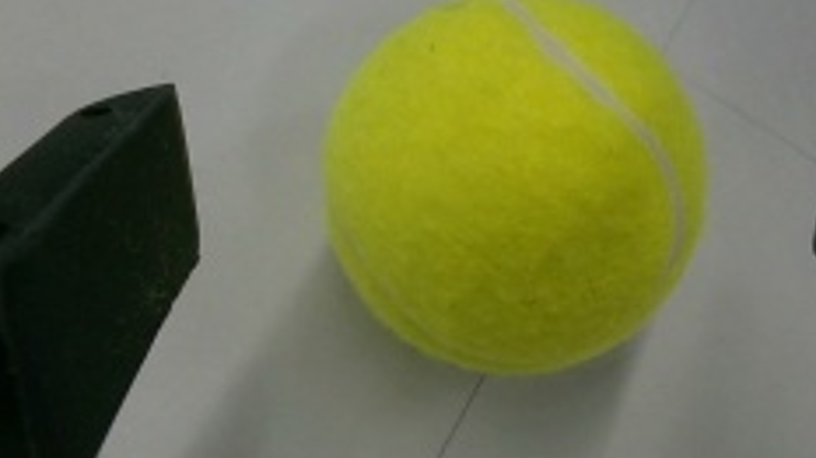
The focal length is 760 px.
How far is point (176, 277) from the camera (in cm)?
9.6
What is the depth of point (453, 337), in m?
0.117
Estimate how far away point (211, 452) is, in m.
0.136
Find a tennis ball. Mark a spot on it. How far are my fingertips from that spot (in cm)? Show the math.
Where the fingertips would meet: pixel (491, 159), depth ≈ 10.8 cm
Tennis ball: pixel (516, 148), depth ≈ 10.5 cm
Ahead = object depth − fingertip depth = 10.5 − 10.8 = -0.3 cm
Right of the fingertips ≈ 0.3 cm
Down from the fingertips ≈ -0.1 cm
Straight-line distance = √(ahead² + right² + down²) = √((-0.3)² + 0.3² + (-0.1)²) = 0.4 cm
